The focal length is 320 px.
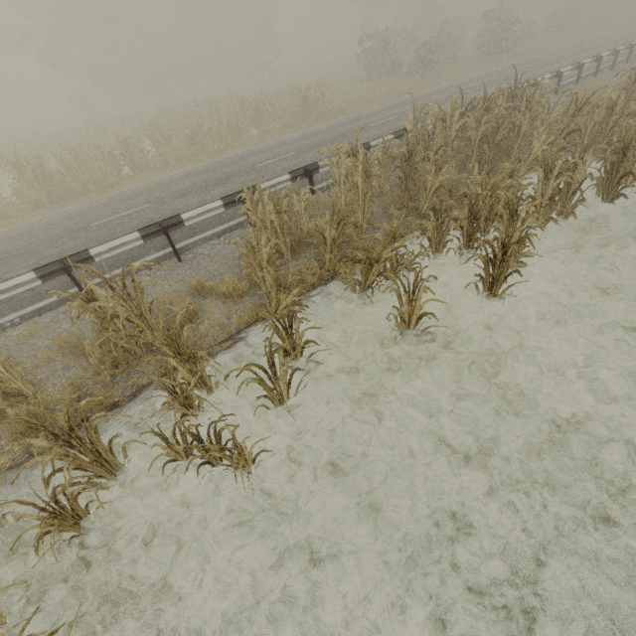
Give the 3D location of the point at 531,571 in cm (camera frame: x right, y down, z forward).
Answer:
(208, 248, 311)

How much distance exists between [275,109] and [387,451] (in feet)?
68.8

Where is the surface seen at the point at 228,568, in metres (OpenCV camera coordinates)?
(-0.99, 2.75, 3.49)

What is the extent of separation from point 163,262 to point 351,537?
22.2 feet

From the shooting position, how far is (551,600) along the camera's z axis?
9.64 ft

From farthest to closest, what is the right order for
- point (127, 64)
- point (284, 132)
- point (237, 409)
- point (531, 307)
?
point (127, 64), point (284, 132), point (531, 307), point (237, 409)

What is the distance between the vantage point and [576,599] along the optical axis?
2.92m

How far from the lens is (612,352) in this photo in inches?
189

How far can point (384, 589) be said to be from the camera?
125 inches

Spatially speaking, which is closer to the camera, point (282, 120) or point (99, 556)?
point (99, 556)

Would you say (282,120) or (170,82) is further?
(170,82)

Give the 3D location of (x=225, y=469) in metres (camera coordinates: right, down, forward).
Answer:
(-1.08, 1.77, 3.71)

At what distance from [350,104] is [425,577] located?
937 inches

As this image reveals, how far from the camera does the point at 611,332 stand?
16.5ft

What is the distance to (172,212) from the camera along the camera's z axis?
941 centimetres

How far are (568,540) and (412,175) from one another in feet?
22.8

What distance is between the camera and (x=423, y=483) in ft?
12.6

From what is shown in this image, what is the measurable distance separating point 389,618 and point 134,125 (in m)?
29.6

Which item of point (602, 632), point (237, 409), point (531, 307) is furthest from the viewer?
point (531, 307)

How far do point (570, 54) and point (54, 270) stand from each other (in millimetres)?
32184

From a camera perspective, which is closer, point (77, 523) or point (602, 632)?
point (602, 632)

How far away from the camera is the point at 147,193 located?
37.2 feet

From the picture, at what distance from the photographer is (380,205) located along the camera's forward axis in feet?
27.1
